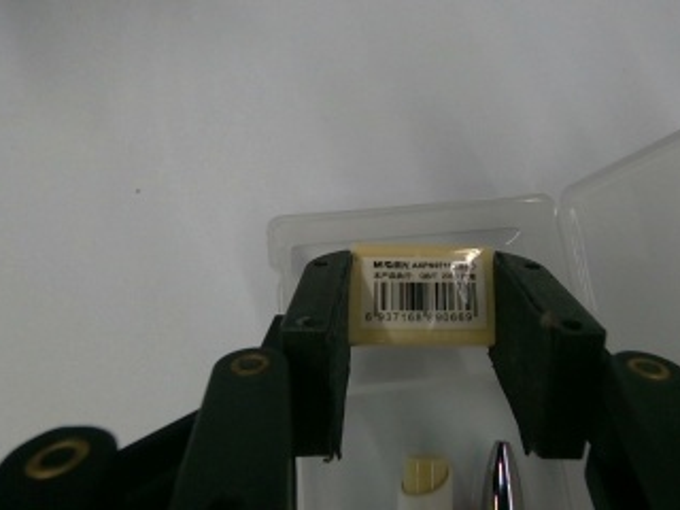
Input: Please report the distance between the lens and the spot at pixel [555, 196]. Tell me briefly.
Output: Its depth is about 13.4 cm.
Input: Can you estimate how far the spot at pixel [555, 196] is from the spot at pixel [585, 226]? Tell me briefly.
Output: Straight line: 1.2 cm.
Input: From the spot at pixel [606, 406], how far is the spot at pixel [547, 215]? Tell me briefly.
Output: Somewhere around 8.2 cm.
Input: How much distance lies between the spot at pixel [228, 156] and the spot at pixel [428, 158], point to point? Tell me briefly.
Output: I get 6.1 cm.
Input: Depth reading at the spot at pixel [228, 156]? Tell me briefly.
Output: It's about 14.2 cm away.
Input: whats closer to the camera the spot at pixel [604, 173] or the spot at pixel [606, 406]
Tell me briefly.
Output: The spot at pixel [606, 406] sits closer.
